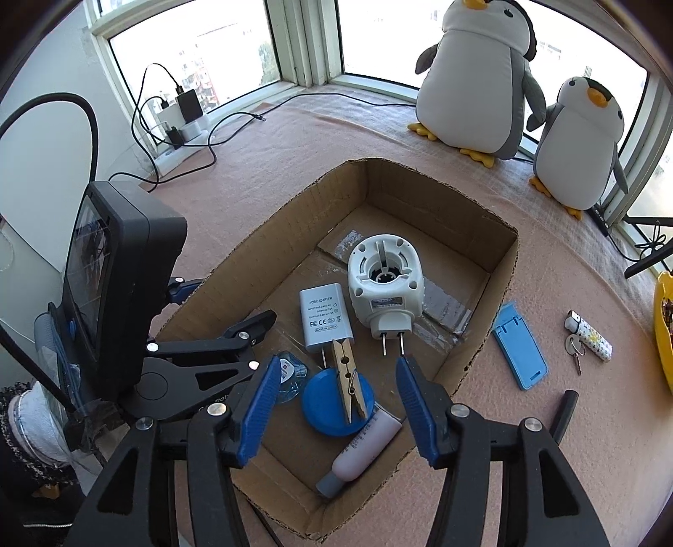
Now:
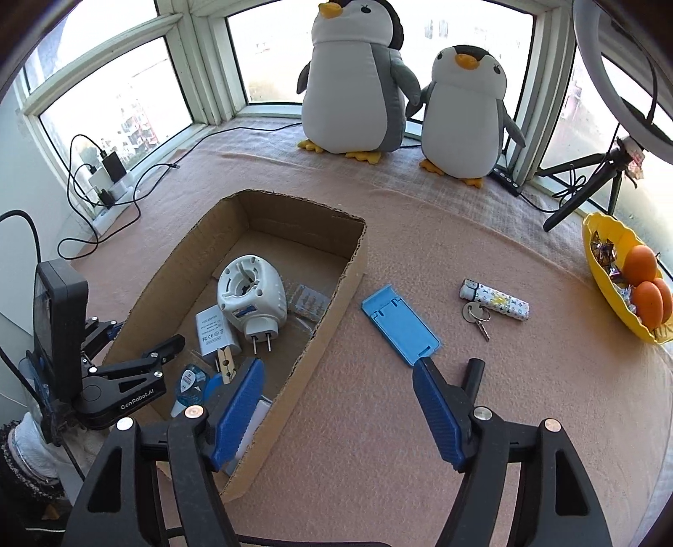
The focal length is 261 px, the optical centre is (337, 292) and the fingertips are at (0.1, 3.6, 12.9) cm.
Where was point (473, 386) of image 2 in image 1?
[567, 416]
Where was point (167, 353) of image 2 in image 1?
[257, 334]
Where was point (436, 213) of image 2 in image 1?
[548, 235]
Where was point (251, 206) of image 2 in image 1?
[379, 178]
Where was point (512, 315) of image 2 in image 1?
[599, 354]
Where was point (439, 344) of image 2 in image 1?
[546, 371]
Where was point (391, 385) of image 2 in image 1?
[503, 406]
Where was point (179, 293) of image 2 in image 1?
[279, 259]
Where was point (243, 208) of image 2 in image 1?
[367, 177]
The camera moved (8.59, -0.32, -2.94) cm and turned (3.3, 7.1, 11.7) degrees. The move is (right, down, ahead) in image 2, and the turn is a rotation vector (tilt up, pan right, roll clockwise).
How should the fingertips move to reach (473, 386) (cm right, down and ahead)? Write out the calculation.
In image 1: (567, 416)
Lens distortion: too large to triangulate
Depth ≈ 18.6 cm
Right of the camera ≈ 11.3 cm
Down from the camera ≈ 7.9 cm
From the fingertips = (right, down, depth) - fingertips = (11.3, 7.9, 18.6) - (0.1, 3.6, 12.9) = (11.2, 4.3, 5.7) cm
Between the fingers? no
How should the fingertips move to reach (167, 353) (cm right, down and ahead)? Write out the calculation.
In image 1: (257, 334)
Lens distortion: too large to triangulate
Depth ≈ 19.7 cm
Right of the camera ≈ -15.6 cm
Down from the camera ≈ 5.6 cm
From the fingertips = (right, down, depth) - fingertips = (-15.6, 5.6, 19.7) - (0.1, 3.6, 12.9) = (-15.7, 2.0, 6.8) cm
Between the fingers? no
